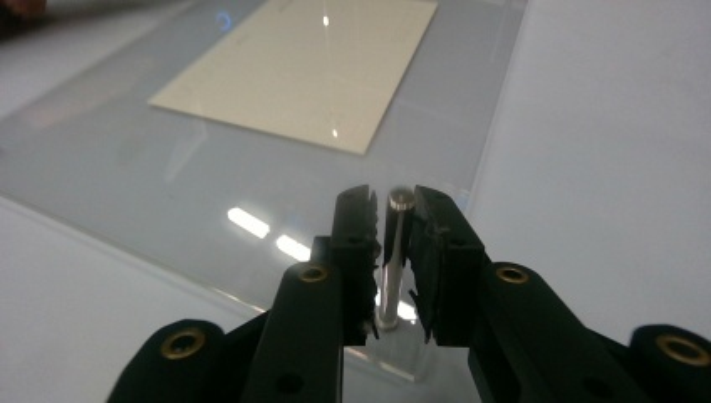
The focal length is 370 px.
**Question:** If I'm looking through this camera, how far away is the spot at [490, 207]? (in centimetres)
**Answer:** 16.5cm

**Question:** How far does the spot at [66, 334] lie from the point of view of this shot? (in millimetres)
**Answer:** 131mm

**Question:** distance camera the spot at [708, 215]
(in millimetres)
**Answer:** 160mm

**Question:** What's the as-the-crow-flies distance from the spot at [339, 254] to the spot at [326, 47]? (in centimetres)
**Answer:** 21.9cm

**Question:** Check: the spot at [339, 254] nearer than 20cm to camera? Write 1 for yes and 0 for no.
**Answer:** 1

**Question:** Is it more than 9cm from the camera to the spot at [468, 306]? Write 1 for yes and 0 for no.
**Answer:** 0

